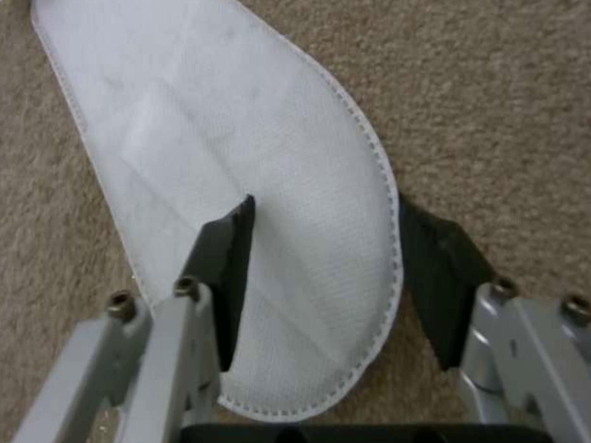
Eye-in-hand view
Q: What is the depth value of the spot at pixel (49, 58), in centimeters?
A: Roughly 18.2 centimetres from the viewpoint.
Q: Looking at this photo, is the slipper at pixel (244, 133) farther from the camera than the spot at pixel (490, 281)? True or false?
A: true
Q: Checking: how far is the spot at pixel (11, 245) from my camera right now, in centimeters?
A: 16.3 centimetres or so.
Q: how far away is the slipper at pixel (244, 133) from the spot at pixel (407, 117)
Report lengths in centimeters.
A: My estimate is 7.1 centimetres.
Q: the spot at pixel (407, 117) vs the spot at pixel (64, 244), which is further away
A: The spot at pixel (64, 244), I'd say.
